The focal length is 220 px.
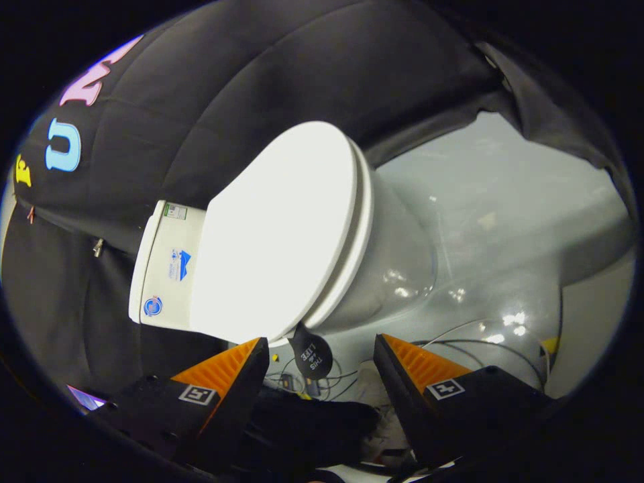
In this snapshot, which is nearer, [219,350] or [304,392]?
[304,392]

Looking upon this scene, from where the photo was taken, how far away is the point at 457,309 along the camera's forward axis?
1.293ft

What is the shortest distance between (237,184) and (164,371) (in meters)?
1.28

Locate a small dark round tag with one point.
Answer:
(312, 354)

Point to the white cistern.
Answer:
(168, 265)

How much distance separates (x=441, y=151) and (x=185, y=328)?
0.84 meters

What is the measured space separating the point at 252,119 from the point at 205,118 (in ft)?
0.45

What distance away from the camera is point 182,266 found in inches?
18.73

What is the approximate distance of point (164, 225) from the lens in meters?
0.48

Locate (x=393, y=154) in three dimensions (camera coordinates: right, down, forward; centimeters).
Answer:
(22.1, -31.1, 61.1)

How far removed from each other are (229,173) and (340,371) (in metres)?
0.82

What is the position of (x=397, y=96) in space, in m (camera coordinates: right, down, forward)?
(0.197, -0.441, 0.430)

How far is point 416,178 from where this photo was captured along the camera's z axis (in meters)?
0.54

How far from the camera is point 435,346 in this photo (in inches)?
15.36

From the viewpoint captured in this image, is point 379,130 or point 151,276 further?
point 379,130

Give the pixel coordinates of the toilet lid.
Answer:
[278, 228]

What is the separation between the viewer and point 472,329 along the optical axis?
1.155ft

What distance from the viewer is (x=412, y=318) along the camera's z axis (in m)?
0.47

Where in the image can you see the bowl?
(396, 268)

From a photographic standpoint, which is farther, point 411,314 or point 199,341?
point 199,341

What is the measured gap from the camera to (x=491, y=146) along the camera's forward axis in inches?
14.54

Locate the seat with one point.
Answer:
[349,261]
